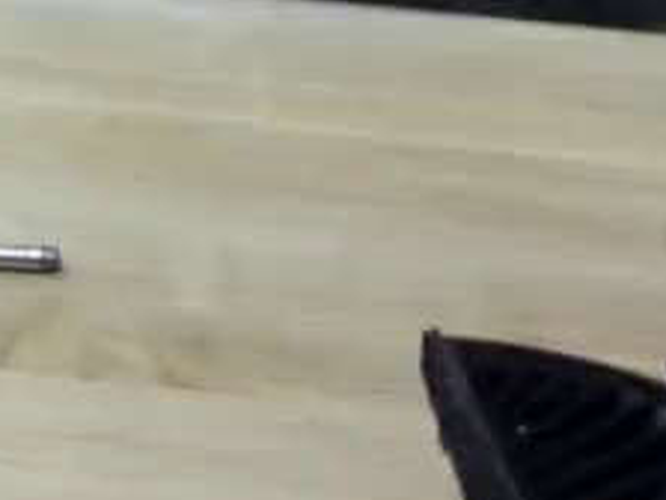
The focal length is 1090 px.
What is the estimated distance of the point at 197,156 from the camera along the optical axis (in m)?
0.566

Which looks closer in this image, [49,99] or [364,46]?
[49,99]

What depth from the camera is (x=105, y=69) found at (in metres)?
0.607

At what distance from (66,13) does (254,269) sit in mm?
233

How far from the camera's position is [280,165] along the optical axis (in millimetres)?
573

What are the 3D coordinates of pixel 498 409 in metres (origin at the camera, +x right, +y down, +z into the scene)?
(0.023, 0.023, 0.159)

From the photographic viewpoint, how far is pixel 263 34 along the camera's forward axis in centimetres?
65.7

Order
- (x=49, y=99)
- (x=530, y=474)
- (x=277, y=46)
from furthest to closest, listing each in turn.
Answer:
(x=277, y=46)
(x=49, y=99)
(x=530, y=474)

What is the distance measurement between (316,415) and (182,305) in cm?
8.1

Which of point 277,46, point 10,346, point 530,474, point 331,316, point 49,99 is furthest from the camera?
point 277,46

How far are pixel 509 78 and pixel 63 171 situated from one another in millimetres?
273

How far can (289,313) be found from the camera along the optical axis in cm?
49.9

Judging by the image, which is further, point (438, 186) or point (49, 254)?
point (438, 186)

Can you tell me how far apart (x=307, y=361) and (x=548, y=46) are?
1.003 feet

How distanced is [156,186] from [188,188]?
17 mm

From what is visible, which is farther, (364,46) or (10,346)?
(364,46)

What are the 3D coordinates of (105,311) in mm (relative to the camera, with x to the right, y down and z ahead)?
(-103, 28, 481)

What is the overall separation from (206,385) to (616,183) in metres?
0.264

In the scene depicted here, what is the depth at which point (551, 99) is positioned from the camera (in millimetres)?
653

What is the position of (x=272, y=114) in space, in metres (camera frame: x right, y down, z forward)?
(-0.034, -0.075, 0.601)

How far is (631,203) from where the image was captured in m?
0.594

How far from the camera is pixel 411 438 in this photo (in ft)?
1.517

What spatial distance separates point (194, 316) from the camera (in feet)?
1.605
